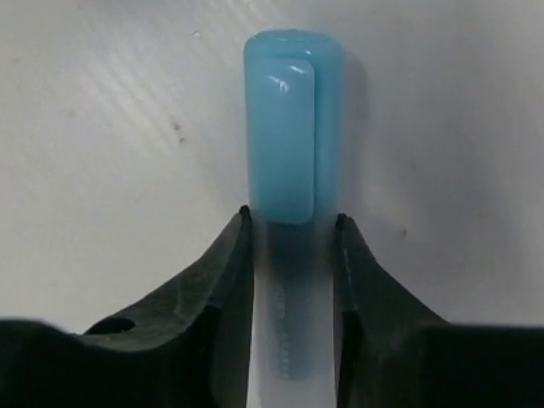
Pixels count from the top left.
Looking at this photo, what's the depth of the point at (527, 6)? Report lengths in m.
0.135 m
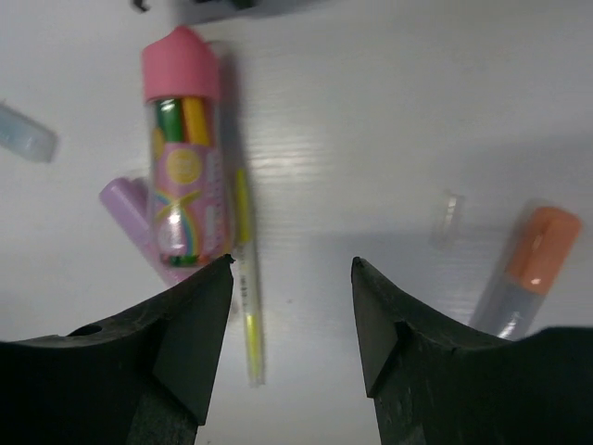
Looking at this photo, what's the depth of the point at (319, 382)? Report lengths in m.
0.239 m
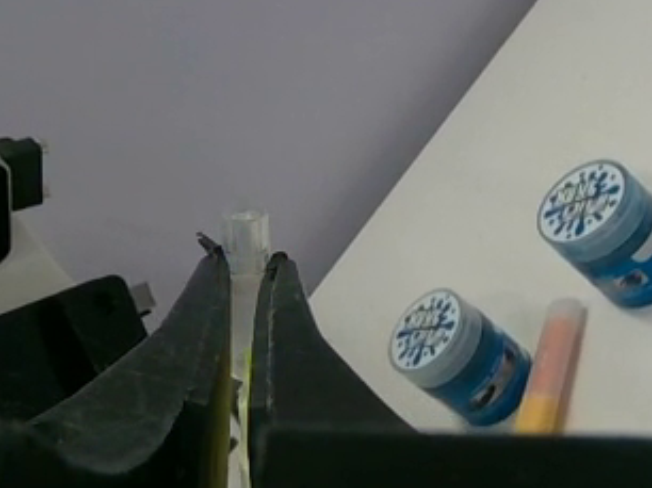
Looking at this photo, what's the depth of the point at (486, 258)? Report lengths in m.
0.666 m
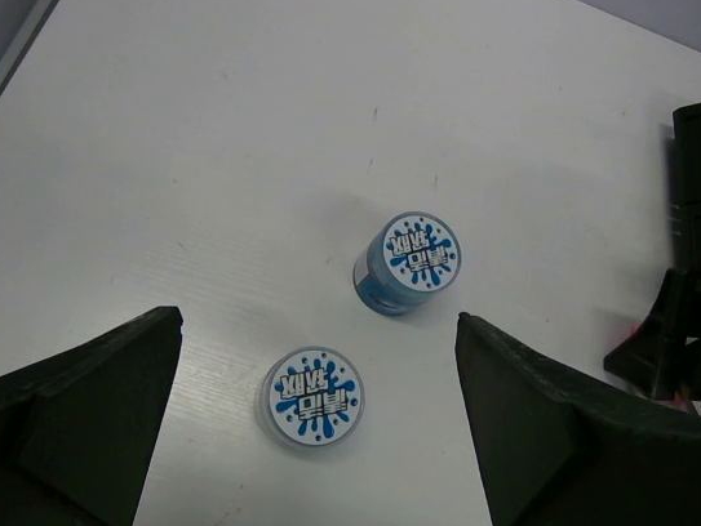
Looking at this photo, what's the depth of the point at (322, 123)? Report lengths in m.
0.461 m
